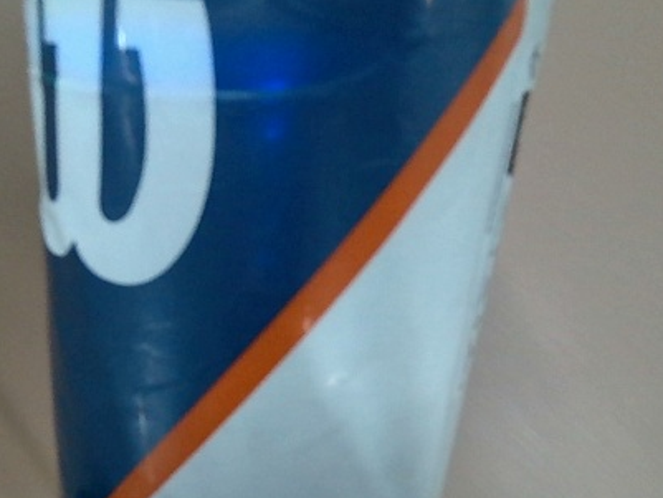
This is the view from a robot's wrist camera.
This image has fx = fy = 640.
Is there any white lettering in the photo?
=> Yes, part of a large white letter is visible.
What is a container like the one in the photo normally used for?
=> Holding or storing things
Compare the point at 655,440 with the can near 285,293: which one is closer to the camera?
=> the can near 285,293
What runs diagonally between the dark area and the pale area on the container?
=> An orange stripe
